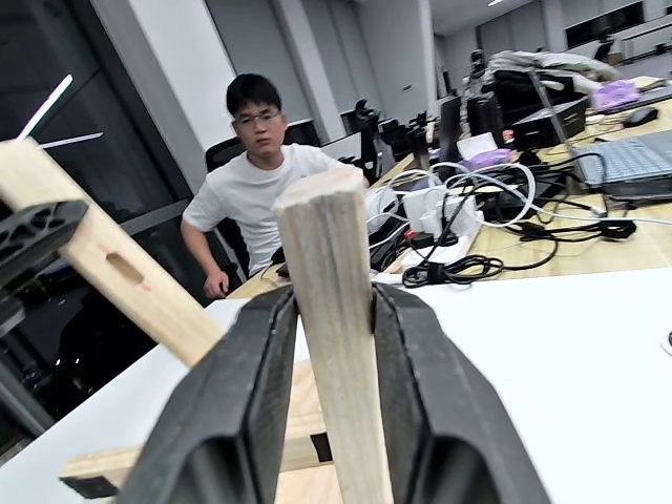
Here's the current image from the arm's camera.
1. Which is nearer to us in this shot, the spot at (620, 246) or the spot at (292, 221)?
The spot at (292, 221)
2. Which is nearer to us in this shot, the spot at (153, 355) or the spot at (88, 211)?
The spot at (88, 211)
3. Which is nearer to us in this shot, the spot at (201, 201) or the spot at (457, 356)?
The spot at (457, 356)
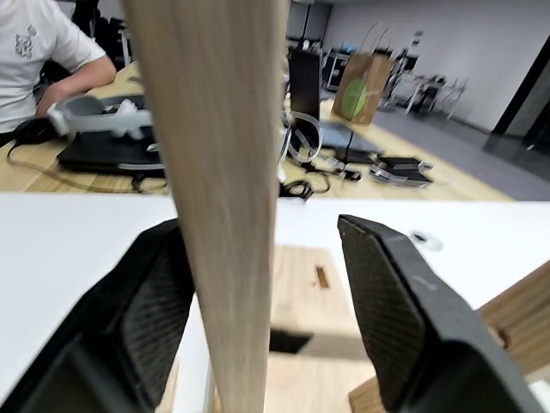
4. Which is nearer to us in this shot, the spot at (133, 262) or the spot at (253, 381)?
The spot at (133, 262)
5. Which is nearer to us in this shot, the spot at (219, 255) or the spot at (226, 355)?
The spot at (219, 255)
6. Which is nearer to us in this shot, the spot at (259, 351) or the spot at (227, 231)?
The spot at (227, 231)
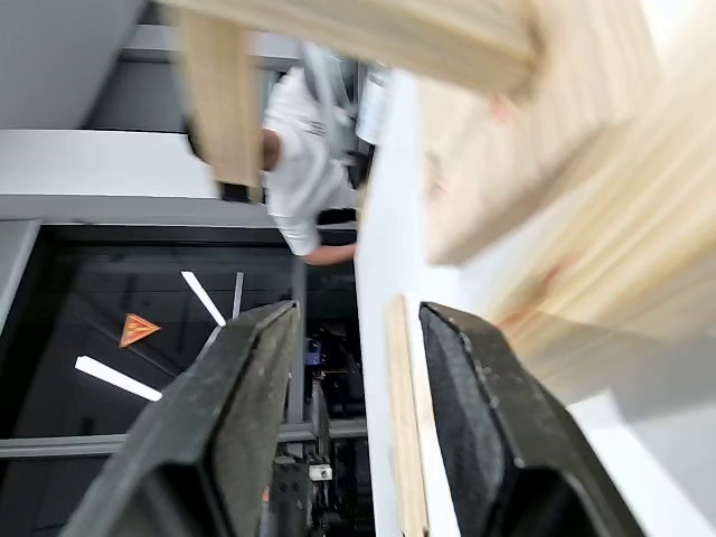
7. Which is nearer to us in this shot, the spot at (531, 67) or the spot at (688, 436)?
The spot at (688, 436)
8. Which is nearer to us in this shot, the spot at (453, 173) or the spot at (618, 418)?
The spot at (618, 418)
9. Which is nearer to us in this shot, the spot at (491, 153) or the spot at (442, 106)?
The spot at (491, 153)
